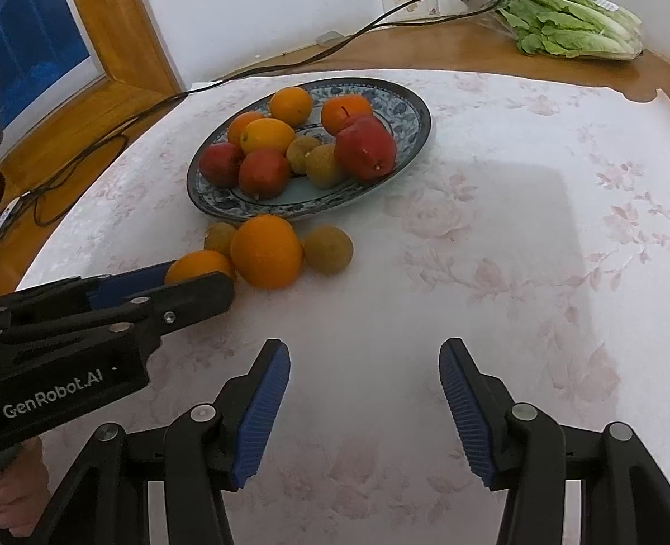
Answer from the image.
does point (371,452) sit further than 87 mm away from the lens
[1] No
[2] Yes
[2] Yes
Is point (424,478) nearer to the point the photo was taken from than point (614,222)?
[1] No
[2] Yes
[2] Yes
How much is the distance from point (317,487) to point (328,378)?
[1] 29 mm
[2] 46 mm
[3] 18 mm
[2] 46 mm
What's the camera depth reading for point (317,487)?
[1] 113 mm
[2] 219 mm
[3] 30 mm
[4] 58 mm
[1] 113 mm
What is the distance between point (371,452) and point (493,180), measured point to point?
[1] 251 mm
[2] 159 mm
[2] 159 mm
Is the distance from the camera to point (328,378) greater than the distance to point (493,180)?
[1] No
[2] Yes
[1] No
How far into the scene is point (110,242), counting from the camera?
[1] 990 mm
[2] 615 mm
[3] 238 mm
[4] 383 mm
[3] 238 mm
